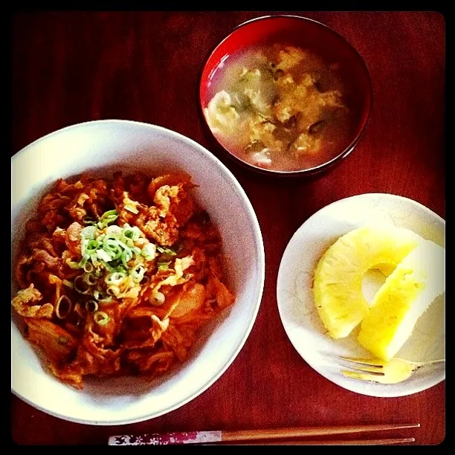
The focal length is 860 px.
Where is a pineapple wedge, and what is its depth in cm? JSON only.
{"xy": [404, 299], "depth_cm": 59.1}
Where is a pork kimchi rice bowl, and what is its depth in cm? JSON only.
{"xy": [127, 272], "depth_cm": 56.3}
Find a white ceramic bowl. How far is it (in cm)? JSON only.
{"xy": [221, 209], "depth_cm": 57.8}
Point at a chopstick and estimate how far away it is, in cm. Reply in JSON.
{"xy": [259, 434], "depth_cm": 59.0}
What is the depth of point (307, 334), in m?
0.606
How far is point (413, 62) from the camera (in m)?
0.649
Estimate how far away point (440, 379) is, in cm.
59.9
